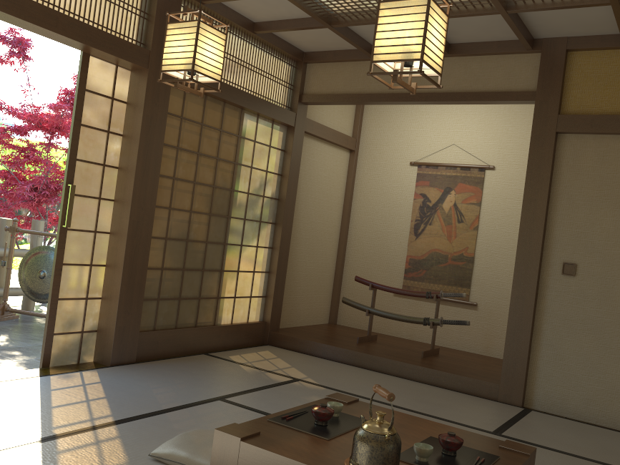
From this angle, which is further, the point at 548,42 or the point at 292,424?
the point at 548,42

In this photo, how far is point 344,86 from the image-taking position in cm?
625

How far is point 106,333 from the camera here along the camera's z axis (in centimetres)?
471

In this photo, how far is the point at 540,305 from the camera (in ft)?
17.0

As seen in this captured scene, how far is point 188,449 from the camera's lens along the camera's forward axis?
2.96 metres

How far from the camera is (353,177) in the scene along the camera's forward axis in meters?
7.62

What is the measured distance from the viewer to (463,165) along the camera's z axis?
22.8 ft

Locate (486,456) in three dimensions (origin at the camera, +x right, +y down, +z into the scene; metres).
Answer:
(0.72, 0.91, 2.60)

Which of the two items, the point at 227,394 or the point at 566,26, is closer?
the point at 227,394

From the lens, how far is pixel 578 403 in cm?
499

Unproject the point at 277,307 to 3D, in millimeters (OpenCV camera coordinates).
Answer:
(-332, 775, 6512)

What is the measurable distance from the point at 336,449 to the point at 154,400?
6.09ft

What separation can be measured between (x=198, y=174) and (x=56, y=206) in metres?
6.27

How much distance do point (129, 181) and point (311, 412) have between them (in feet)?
8.42

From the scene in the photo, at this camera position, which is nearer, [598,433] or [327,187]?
[598,433]

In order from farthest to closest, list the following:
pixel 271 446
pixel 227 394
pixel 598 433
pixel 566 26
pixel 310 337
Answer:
pixel 310 337 → pixel 566 26 → pixel 598 433 → pixel 227 394 → pixel 271 446

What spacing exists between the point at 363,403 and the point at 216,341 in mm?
2823

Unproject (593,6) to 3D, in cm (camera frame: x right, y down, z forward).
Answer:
(199, -158, 450)

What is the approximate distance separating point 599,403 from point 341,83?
143 inches

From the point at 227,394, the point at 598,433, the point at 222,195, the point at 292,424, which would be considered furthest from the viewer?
the point at 222,195

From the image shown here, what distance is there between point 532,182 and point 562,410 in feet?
5.95

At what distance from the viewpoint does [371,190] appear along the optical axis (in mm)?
7531

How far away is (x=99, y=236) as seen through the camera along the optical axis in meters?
4.71
